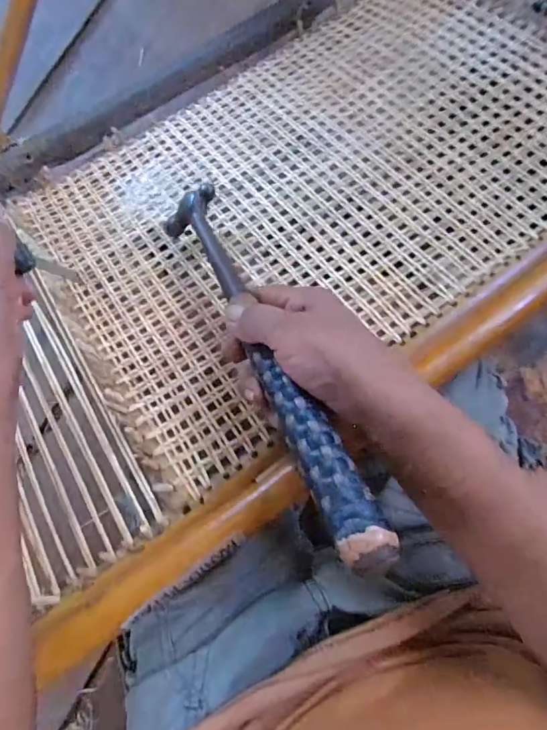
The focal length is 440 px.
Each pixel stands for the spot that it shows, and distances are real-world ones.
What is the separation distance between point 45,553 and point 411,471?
0.781ft

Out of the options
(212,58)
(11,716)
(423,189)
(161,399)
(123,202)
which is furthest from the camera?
(212,58)

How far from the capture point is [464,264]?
0.34 meters

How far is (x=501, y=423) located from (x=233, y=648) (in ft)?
0.85

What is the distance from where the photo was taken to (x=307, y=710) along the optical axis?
273 millimetres

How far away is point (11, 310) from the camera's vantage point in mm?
258

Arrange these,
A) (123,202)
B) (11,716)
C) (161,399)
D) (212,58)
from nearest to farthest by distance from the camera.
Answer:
(11,716), (161,399), (123,202), (212,58)

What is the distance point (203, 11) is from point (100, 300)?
68.3cm

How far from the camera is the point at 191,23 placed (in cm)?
76.7

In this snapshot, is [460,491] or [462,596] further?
[462,596]

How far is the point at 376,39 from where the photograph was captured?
455mm

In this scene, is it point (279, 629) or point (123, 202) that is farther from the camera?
point (123, 202)

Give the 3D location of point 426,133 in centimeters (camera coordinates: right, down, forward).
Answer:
(13.7, -20.8, 39.4)

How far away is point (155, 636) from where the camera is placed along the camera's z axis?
0.972 ft

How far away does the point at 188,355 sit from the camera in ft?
1.11

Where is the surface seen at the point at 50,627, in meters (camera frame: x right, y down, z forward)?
(-0.134, 0.158, 0.264)

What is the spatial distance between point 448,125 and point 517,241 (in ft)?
0.44

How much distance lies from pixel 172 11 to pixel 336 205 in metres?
0.67

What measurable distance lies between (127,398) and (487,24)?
1.584 ft

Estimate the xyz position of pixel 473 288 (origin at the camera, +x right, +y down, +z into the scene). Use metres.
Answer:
(0.151, -0.057, 0.330)

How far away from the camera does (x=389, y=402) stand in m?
0.22

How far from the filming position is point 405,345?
31.9cm
